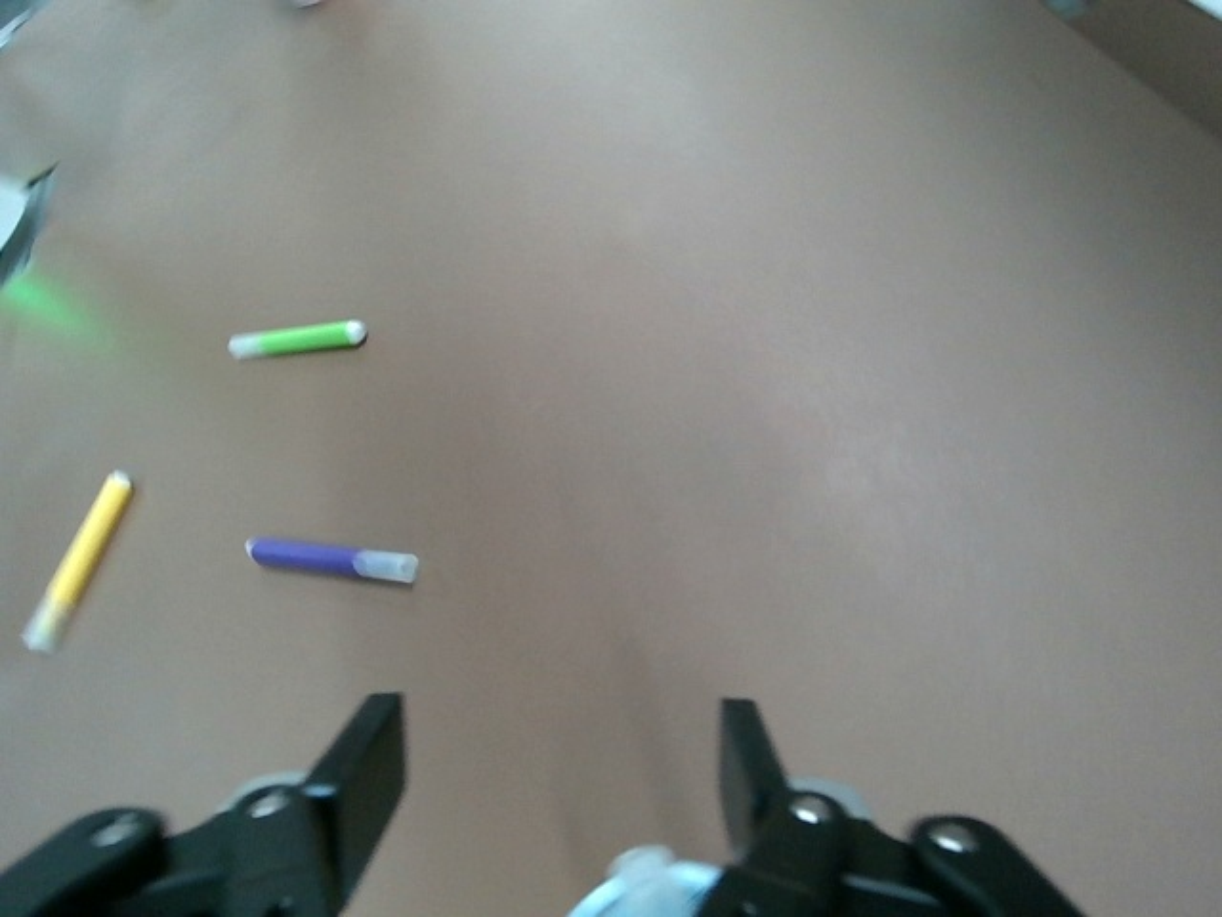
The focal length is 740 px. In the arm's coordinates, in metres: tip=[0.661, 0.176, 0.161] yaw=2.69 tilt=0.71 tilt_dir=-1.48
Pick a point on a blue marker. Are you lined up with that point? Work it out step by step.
Blue marker: at (270, 553)
Going straight down, the gripper lands at: (752, 775)
Error right in the image: about -0.285 m
Error up in the image: about 0.139 m
Image right, in the arm's axes = (cos(yaw), sin(yaw)) = (cos(2.69), sin(2.69)) = (-0.900, 0.436)
Image up, in the arm's axes = (-sin(yaw), cos(yaw)) = (-0.436, -0.900)
Move = error right * image right + error up * image up = -0.285 * (-0.900, 0.436) + 0.139 * (-0.436, -0.900) = (0.196, -0.249) m
Target = tip + move = (0.661, 0.176) + (0.196, -0.249) = (0.857, -0.073) m
Distance to move = sqrt(0.196^2 + (-0.249)^2) = 0.317 m
Lined up (within 0.02 m)? 0.317 >= 0.02, so no
